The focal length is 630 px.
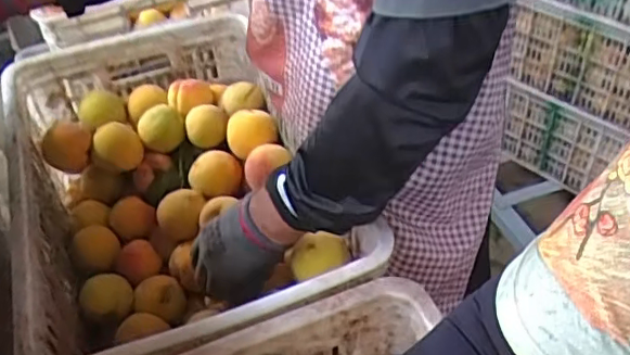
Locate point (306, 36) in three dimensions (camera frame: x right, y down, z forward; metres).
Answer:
(-0.008, -0.136, 0.609)

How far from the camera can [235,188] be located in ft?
2.918

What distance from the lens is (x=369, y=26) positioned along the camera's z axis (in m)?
0.496

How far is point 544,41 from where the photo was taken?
6.579ft

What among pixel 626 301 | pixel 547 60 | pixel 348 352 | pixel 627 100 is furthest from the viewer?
pixel 547 60

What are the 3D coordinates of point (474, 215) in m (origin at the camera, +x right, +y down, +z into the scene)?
(0.183, 0.044, 0.727)

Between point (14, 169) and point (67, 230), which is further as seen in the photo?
point (67, 230)

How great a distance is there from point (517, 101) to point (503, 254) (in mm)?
515

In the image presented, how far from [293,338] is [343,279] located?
2.90 inches

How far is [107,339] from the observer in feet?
2.587

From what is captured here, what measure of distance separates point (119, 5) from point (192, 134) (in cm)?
26.0

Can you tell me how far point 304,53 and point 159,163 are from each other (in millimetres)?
356

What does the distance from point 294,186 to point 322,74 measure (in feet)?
0.378

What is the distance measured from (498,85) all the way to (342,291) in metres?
0.257

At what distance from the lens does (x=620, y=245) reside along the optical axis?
0.916 ft

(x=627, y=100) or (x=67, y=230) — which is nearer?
(x=67, y=230)

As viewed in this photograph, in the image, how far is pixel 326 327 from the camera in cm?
56.7

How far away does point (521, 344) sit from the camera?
1.103 feet

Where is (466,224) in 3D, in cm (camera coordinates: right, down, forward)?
(17.3, 5.3, 72.1)

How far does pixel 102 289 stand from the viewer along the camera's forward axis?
0.793 metres

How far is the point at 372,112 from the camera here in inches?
19.19

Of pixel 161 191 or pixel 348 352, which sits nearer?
pixel 348 352

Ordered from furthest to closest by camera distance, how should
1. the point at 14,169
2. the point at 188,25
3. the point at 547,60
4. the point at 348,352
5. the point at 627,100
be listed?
1. the point at 547,60
2. the point at 627,100
3. the point at 188,25
4. the point at 14,169
5. the point at 348,352
